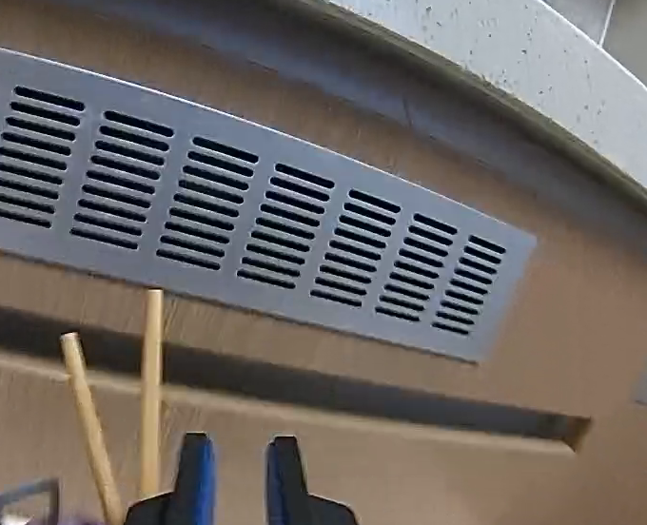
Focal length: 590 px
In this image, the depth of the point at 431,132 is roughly 10.3in.
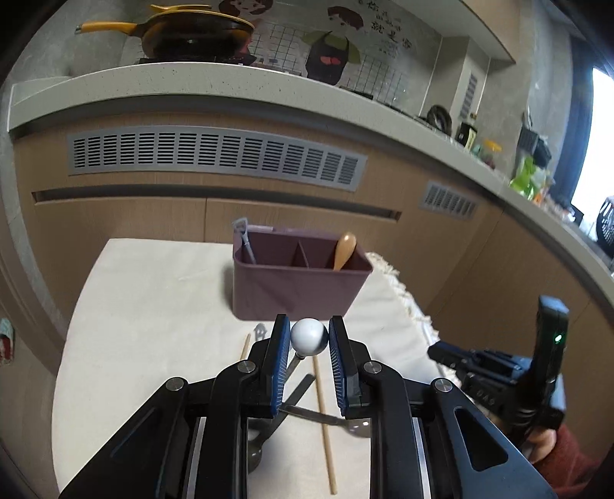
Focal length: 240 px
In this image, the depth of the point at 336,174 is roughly 16.9in.
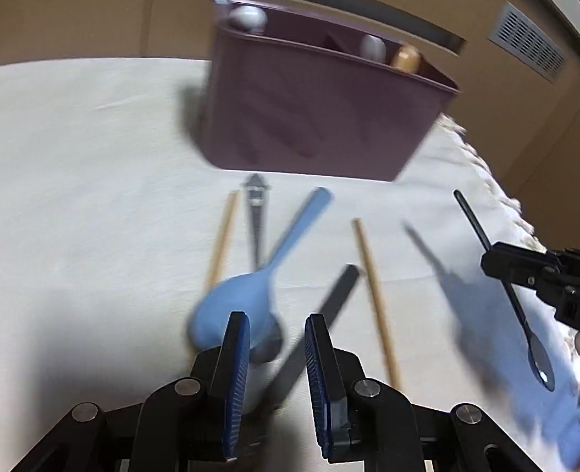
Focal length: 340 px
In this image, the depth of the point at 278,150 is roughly 9.3in.
